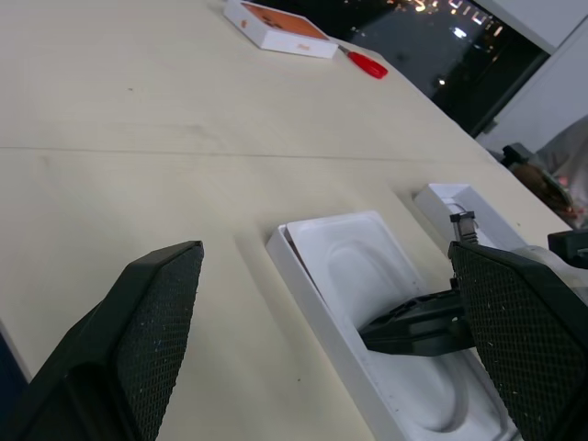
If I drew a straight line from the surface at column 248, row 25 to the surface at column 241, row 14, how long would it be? ~2.2cm.
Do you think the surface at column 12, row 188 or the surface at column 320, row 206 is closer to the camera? The surface at column 12, row 188.
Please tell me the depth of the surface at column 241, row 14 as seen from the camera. ~51.2cm.
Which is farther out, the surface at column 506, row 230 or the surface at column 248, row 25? The surface at column 248, row 25.
